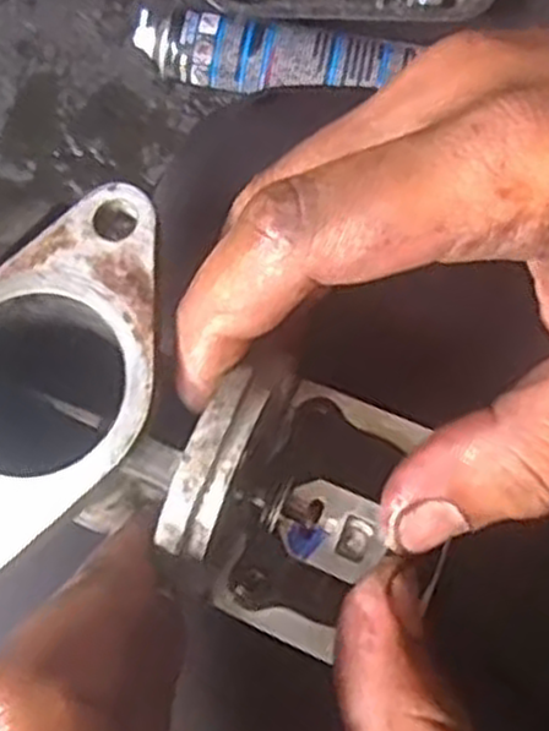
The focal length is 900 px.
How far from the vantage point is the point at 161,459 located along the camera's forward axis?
7.33 inches

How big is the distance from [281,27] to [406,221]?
0.605 metres

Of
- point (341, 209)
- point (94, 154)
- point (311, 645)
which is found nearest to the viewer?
point (341, 209)

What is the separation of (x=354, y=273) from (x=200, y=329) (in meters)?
0.033

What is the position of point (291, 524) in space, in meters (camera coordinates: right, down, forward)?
(0.003, 0.034, 0.205)

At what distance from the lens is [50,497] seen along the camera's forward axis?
17.6 centimetres

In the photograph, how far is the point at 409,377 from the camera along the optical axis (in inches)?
9.16

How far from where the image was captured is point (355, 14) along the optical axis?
29.47 inches

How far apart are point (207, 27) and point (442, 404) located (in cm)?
56.4

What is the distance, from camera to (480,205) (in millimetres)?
169

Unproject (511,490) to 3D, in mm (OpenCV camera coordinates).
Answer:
(47, 25, 192)

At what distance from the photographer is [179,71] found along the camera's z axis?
0.729 m

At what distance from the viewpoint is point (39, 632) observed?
16.4cm

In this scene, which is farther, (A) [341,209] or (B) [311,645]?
(B) [311,645]

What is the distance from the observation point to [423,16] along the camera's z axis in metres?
0.749

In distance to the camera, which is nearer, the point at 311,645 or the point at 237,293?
the point at 237,293

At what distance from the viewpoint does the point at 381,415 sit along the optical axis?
9.09 inches

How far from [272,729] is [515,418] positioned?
4.59 inches

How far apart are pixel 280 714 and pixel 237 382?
4.38 inches

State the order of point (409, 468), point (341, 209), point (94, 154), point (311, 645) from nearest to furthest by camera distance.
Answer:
point (341, 209) < point (409, 468) < point (311, 645) < point (94, 154)

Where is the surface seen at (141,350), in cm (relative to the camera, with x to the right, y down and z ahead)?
(-2.7, -0.3, 18.5)

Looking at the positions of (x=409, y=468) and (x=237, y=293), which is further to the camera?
(x=409, y=468)
